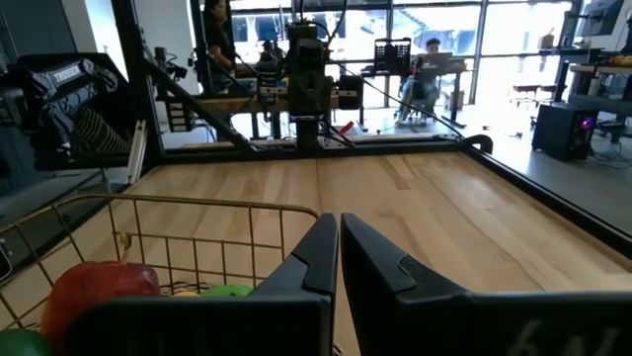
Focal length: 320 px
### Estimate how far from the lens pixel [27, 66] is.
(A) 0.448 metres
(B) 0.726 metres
B

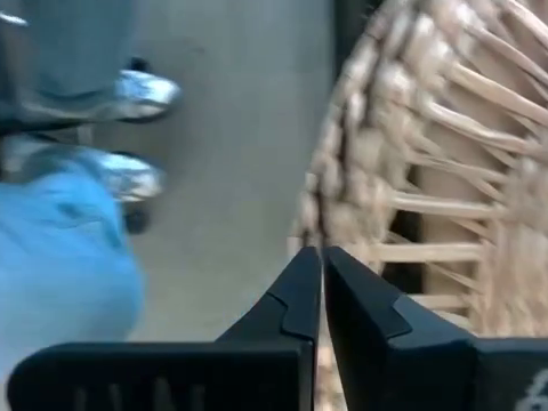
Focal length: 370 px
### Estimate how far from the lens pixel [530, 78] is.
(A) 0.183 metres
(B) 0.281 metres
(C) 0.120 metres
C

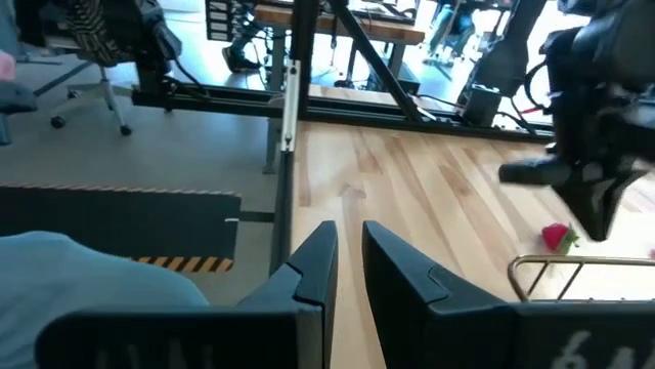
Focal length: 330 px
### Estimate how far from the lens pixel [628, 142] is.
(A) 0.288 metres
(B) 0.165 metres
A

